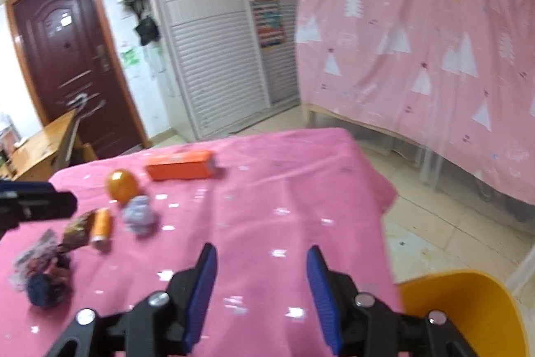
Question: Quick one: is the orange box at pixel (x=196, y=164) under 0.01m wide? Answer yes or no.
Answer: no

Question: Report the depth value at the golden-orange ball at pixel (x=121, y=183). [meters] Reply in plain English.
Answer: From the viewpoint of this photo, the golden-orange ball at pixel (x=121, y=183) is 0.254m away.

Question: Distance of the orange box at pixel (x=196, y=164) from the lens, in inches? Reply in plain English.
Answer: The orange box at pixel (x=196, y=164) is at a depth of 10.8in.

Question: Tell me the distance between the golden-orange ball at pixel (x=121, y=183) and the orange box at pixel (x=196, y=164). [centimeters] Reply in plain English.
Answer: Between the golden-orange ball at pixel (x=121, y=183) and the orange box at pixel (x=196, y=164), the distance is 9.0cm.

